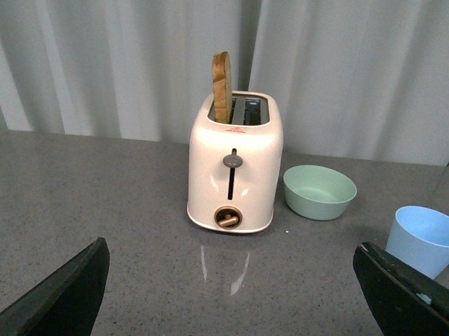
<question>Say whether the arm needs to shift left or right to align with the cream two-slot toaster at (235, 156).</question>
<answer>right</answer>
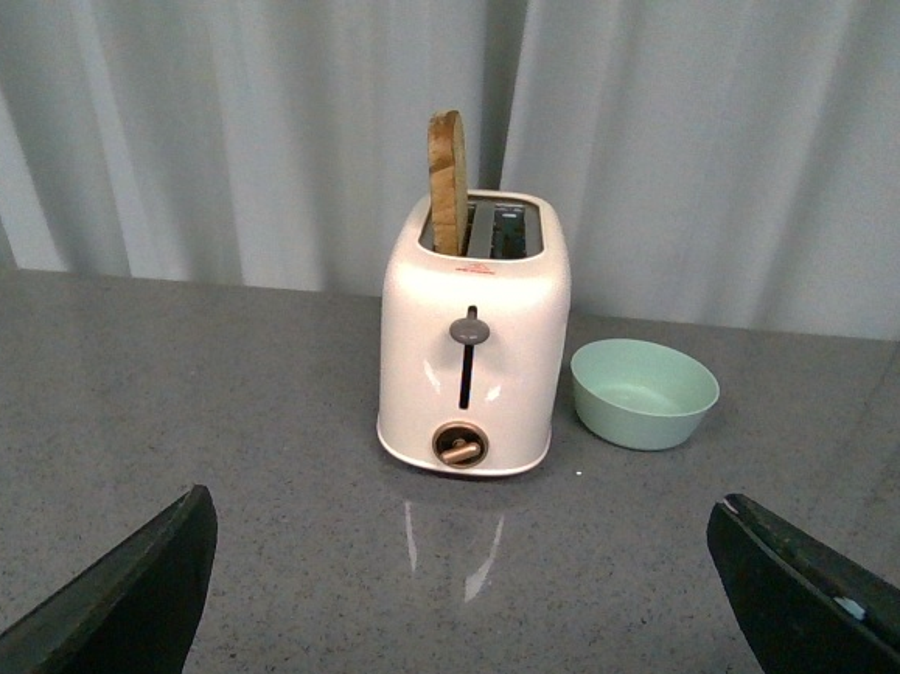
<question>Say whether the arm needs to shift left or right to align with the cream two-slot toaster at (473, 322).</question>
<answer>right</answer>
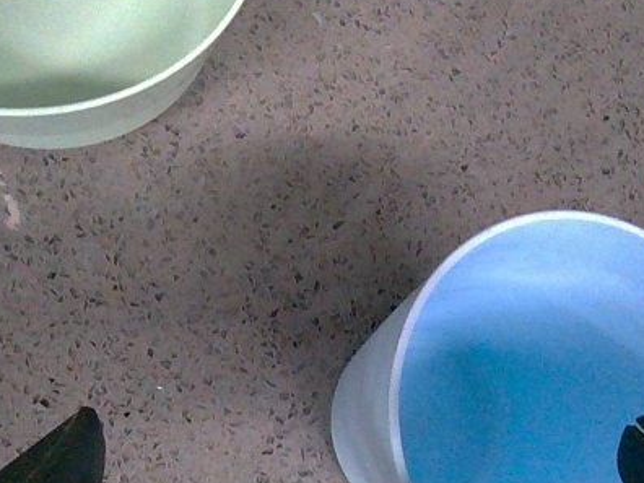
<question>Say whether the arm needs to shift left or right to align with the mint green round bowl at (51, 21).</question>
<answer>left</answer>
